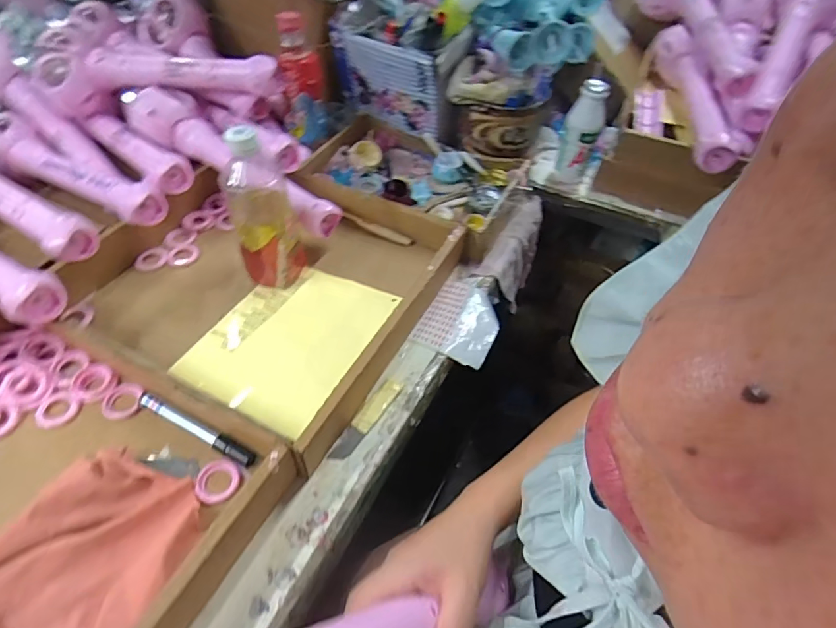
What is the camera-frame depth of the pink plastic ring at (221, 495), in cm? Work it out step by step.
Edge pixels: (194, 481), (241, 481)
Physical span across the view ≈ 4.2 cm
Span in the image = 241 - 194 = 47 px
Focal length ≈ 490 px
Distance = focal length · physical span / span in the image = 490 · 4.2 / 47 = 43.8 cm
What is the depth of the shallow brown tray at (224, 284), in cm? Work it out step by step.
Edge pixels: (55, 270), (342, 433)
Physical span across the view ≈ 39.2 cm
Span in the image = √((342 - 55)² + (433 - 270)²) = 330 px
Distance = focal length · physical span / span in the image = 490 · 39.2 / 330 = 58.2 cm
